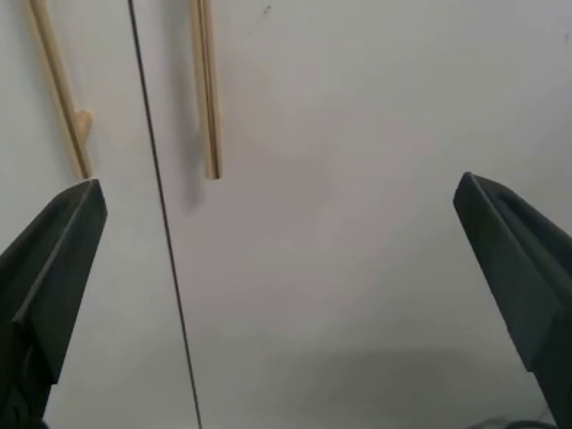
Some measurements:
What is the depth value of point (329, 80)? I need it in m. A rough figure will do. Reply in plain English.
The camera is separated from point (329, 80) by 0.25 meters.

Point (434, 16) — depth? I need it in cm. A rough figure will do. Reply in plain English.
Along the camera's viewing axis, point (434, 16) is 23 centimeters out.

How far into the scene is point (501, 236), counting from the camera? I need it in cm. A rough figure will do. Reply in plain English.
Point (501, 236) sits 11 centimeters from the camera.

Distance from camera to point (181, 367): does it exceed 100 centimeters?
nope

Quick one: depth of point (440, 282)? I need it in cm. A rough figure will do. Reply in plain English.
The camera sees point (440, 282) at a depth of 37 centimeters.

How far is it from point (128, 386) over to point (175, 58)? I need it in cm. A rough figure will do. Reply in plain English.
In the real scene, point (128, 386) and point (175, 58) are separated by 33 centimeters, point to point.

